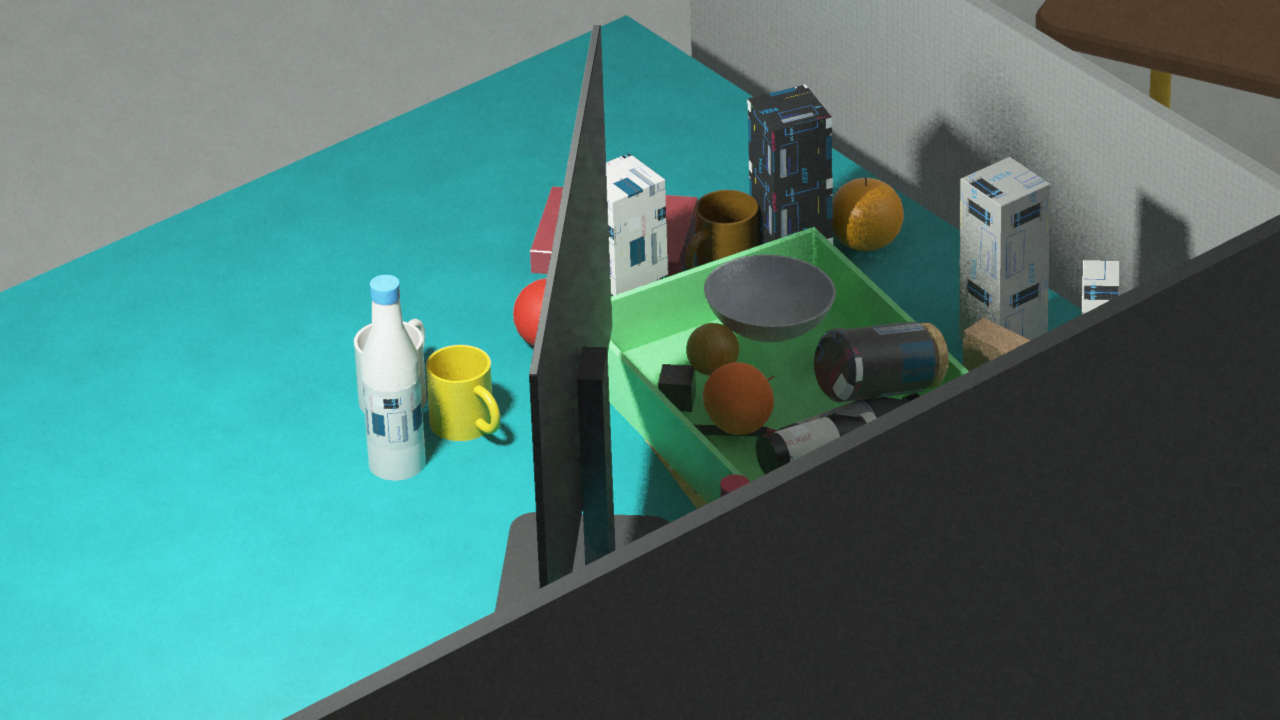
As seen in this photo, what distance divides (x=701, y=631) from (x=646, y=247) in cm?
102.0

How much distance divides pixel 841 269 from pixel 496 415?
437 millimetres

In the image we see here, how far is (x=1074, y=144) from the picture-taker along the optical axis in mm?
5769

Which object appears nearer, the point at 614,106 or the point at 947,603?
the point at 947,603

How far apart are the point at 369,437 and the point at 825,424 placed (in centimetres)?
48.1

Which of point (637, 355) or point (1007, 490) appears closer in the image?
point (1007, 490)

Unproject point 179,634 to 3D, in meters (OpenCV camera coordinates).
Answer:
(-0.465, 0.277, 5.278)

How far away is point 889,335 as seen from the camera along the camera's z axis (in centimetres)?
543.6

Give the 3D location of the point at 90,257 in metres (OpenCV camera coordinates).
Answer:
(-0.612, -0.114, 5.829)

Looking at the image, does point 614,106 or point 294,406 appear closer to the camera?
point 294,406

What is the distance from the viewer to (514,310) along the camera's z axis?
5641 millimetres

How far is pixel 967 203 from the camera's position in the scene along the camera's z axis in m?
5.539

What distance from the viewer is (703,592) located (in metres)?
4.645

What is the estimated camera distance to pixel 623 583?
4570 millimetres

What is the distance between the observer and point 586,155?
5180mm

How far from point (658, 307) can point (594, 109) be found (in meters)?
0.444

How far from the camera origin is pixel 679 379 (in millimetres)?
5543
